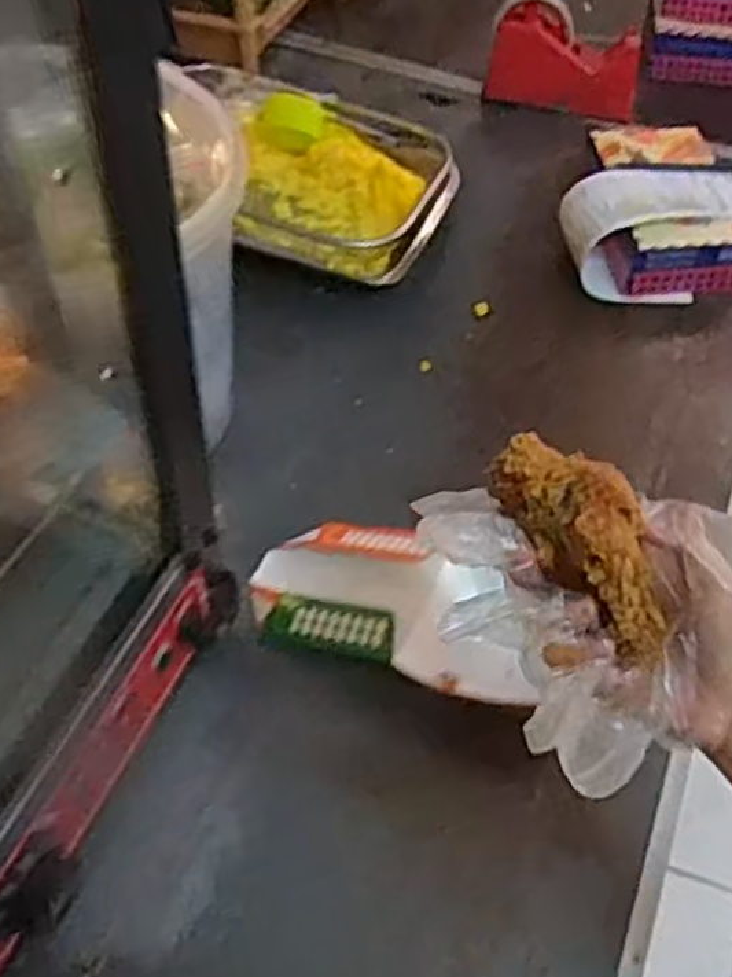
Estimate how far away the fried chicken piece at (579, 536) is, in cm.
42.1
